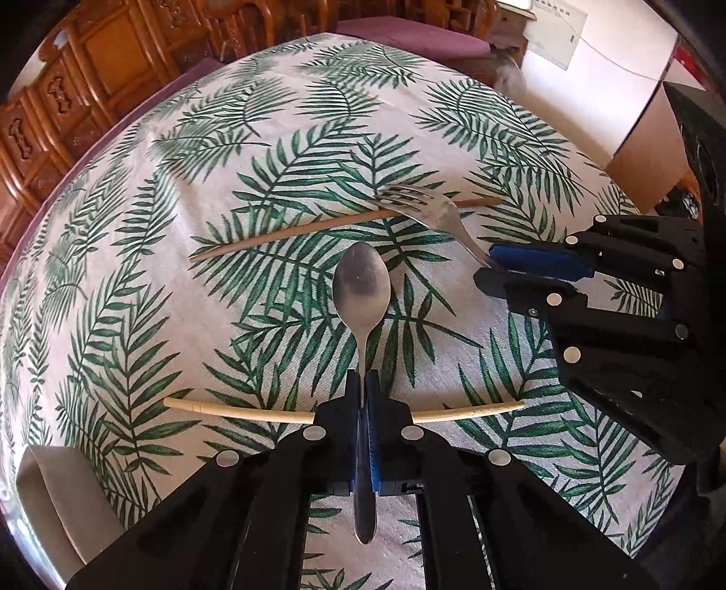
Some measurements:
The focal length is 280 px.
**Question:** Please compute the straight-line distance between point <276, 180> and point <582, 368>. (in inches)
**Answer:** Approximately 8.1 inches.

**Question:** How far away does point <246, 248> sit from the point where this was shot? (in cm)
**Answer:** Approximately 15.7 centimeters.

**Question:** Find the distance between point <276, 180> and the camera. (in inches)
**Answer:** Approximately 6.9 inches.

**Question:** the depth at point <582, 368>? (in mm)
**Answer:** Approximately 75 millimeters.

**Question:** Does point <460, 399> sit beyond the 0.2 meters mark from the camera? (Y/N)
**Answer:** N.

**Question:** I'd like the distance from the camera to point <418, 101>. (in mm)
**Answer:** Approximately 213 millimeters.

